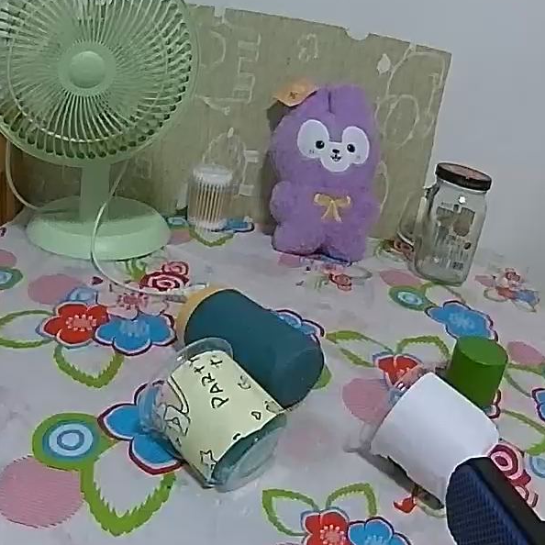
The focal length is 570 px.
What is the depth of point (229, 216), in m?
0.784
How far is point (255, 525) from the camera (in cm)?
31.6
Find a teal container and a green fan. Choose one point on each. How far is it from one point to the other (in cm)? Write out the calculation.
Teal container: at (283, 356), depth ≈ 39.9 cm
Green fan: at (89, 50), depth ≈ 47.6 cm
Offset in the image plane ≈ 31.2 cm
Depth offset = 47.6 − 39.9 = 7.7 cm
Straight-line distance = √(offset in the image plane² + depth offset²) = √(31.2² + 7.7²) = 32.1 cm
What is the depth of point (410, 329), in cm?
55.5
